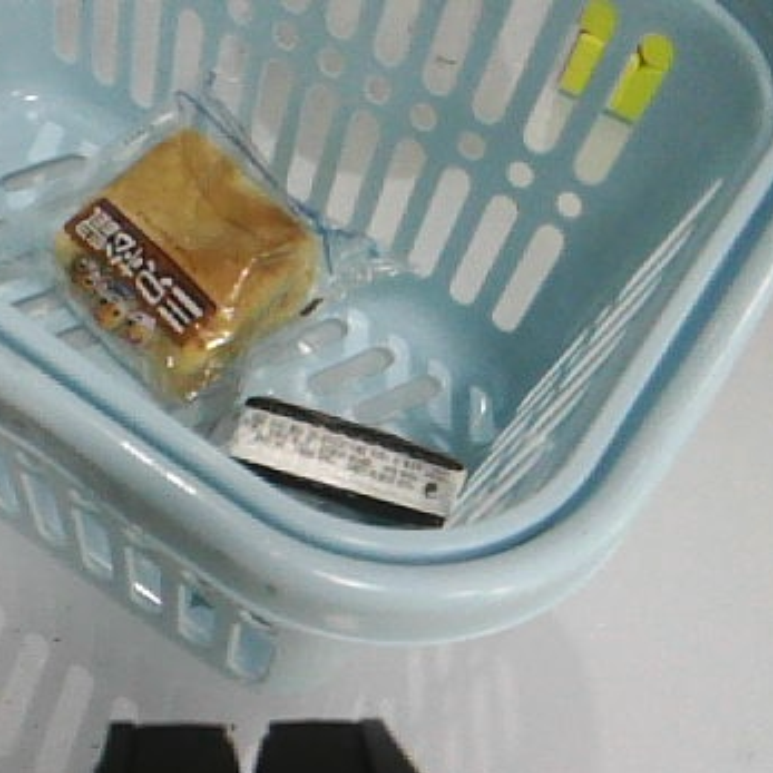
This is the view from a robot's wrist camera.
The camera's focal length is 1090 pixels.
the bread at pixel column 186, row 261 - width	76 mm
